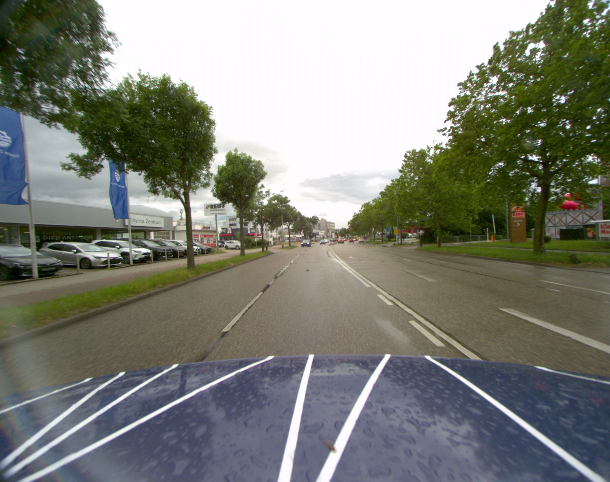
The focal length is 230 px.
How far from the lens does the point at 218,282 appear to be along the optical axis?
949 cm

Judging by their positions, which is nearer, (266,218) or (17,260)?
(17,260)

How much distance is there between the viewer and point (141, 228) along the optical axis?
873 inches

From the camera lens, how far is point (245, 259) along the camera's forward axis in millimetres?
17265

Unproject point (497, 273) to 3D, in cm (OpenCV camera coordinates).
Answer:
(837, 139, 956)

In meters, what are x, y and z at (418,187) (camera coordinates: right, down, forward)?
(11.84, -5.50, 23.22)

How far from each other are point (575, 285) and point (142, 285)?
1374cm

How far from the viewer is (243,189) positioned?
18.4 meters

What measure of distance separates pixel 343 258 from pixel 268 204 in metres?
10.7

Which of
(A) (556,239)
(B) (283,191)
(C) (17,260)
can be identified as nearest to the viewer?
(C) (17,260)

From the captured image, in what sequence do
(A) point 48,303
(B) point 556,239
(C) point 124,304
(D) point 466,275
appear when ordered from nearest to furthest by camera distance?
(C) point 124,304, (A) point 48,303, (D) point 466,275, (B) point 556,239

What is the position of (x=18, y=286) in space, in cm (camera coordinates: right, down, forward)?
(-1110, 176, 913)

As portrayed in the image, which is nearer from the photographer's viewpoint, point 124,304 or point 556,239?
point 124,304

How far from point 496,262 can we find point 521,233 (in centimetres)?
1301

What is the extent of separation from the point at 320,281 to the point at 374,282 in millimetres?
2042

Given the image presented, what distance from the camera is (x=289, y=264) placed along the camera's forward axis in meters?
15.1

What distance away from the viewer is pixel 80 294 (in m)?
7.69

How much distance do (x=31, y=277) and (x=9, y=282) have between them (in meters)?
0.69

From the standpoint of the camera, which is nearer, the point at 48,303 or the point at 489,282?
the point at 48,303

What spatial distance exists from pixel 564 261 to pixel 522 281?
545 centimetres

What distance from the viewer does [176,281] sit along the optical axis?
8777mm

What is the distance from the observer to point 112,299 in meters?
6.15

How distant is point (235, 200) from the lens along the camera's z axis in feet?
61.3
